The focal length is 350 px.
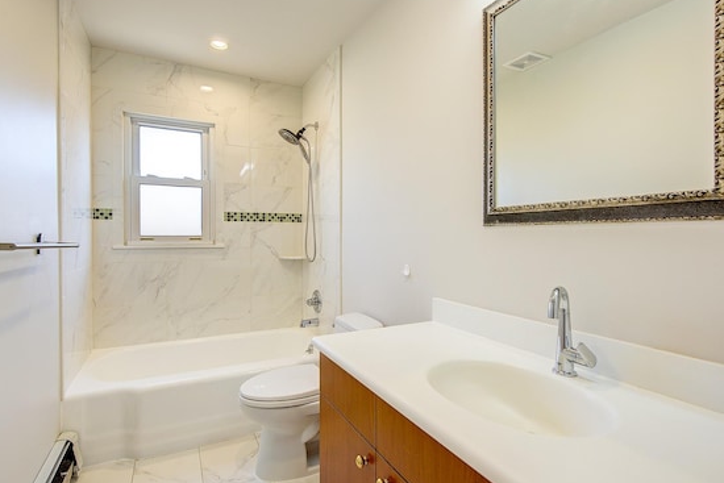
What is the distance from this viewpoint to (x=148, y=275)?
2.57 m

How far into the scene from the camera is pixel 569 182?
1089mm

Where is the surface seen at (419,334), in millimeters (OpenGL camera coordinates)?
(211, -350, -1327)

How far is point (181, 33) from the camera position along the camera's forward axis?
224 cm

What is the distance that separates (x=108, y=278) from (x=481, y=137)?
103 inches

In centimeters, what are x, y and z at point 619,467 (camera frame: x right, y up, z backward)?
(41, -36, -58)

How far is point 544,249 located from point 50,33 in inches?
94.2

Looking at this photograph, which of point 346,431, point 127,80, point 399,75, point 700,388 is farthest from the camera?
point 127,80

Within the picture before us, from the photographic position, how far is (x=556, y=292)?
952 millimetres

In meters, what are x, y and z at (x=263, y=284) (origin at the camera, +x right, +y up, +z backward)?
(-0.86, -0.38, -3.00)

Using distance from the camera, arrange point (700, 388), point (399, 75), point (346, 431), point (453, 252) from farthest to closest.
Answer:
point (399, 75), point (453, 252), point (346, 431), point (700, 388)

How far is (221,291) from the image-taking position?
2819 millimetres

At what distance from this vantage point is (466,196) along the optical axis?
144cm

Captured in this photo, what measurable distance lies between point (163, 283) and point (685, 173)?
2.92 meters

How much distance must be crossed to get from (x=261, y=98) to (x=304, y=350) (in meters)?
2.15

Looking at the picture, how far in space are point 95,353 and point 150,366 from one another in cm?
37

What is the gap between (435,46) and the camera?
1602 millimetres

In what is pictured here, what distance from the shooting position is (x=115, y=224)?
2.47m

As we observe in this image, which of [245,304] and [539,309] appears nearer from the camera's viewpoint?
[539,309]

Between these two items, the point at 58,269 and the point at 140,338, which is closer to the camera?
the point at 58,269

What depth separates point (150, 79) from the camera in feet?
8.38

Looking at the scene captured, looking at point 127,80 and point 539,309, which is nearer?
point 539,309

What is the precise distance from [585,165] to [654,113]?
0.19 meters
